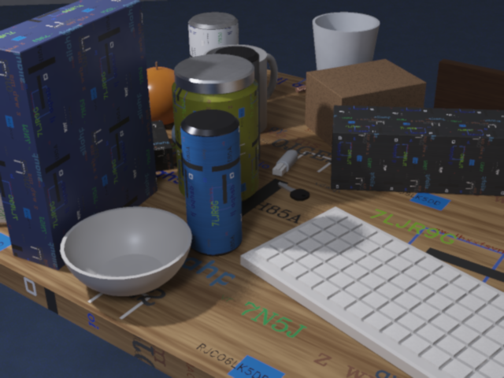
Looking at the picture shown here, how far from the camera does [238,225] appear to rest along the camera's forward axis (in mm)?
701

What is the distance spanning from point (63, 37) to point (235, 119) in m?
0.17

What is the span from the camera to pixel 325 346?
594mm

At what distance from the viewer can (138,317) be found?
628 millimetres

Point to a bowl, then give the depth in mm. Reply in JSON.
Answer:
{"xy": [127, 250], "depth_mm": 705}

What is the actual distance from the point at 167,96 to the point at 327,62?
0.22 m

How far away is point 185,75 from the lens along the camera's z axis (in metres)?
0.73

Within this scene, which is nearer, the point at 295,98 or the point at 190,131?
the point at 190,131

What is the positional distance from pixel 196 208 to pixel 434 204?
0.881ft

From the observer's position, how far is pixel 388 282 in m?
0.64

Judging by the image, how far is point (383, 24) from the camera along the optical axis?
3746 millimetres

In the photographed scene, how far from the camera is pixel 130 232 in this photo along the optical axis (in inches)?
27.94

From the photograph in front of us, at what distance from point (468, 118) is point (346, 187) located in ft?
0.51

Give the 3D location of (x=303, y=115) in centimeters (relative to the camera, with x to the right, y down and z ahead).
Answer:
(7.0, -10.0, 99.3)

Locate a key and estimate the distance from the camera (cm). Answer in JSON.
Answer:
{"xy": [295, 192], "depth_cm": 80.5}

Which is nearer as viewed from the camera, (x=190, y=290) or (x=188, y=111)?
(x=190, y=290)

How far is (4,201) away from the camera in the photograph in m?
0.68

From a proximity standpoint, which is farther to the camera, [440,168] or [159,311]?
[440,168]

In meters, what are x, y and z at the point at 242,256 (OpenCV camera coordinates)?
(-0.009, 0.063, 0.685)
